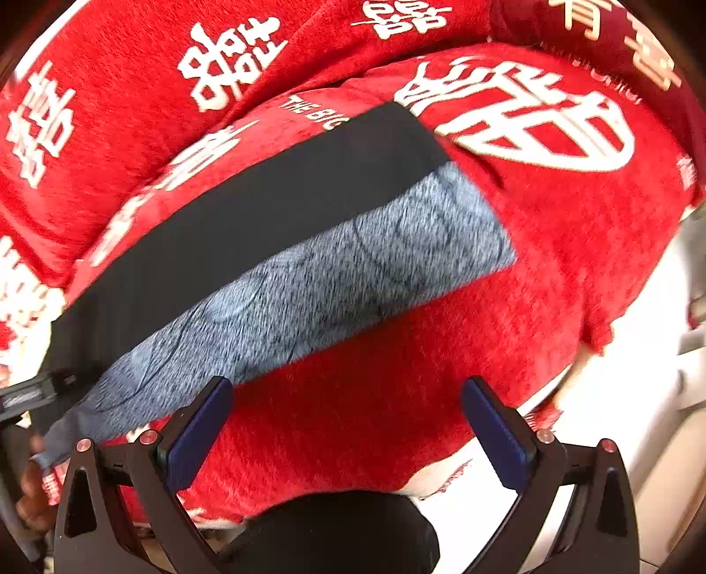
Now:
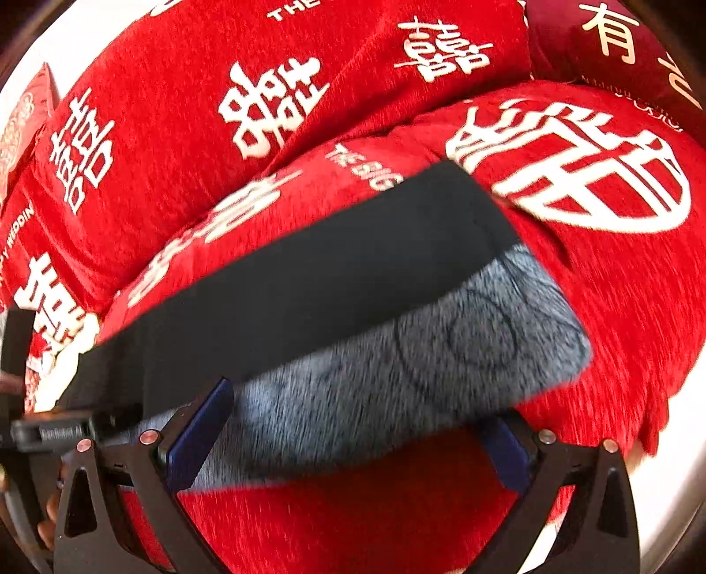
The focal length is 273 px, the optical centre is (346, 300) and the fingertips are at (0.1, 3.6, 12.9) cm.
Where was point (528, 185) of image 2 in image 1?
[469, 127]
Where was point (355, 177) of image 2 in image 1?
[310, 121]
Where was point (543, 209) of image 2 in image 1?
[481, 145]
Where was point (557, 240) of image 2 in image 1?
[493, 170]
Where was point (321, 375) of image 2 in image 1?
[298, 262]
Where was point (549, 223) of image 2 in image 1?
[485, 156]
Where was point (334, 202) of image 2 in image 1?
[291, 141]
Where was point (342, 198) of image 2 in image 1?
[299, 137]
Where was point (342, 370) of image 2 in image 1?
[314, 256]
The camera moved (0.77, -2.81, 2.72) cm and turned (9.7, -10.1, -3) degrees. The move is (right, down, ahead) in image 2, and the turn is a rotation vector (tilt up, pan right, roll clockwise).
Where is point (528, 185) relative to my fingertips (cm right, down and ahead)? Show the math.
In image 1: (469, 127)
Lens distortion: too large to triangulate
Depth by eye: about 17.6 cm
Right of the camera: about 15.3 cm
Down from the camera: about -9.7 cm
From the fingertips = (right, down, depth) - fingertips = (15.3, -9.7, 17.6) - (0.1, 3.6, 12.9) = (15.2, -13.3, 4.7) cm
Would the fingertips close on that exact spot? no
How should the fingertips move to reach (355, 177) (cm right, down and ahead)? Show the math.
In image 1: (310, 121)
Lens distortion: too large to triangulate
Depth by eye: about 27.3 cm
Right of the camera: about 1.0 cm
Down from the camera: about -13.3 cm
From the fingertips = (right, down, depth) - fingertips = (1.0, -13.3, 27.3) - (0.1, 3.6, 12.9) = (0.9, -16.9, 14.4) cm
Would the fingertips close on that exact spot? no
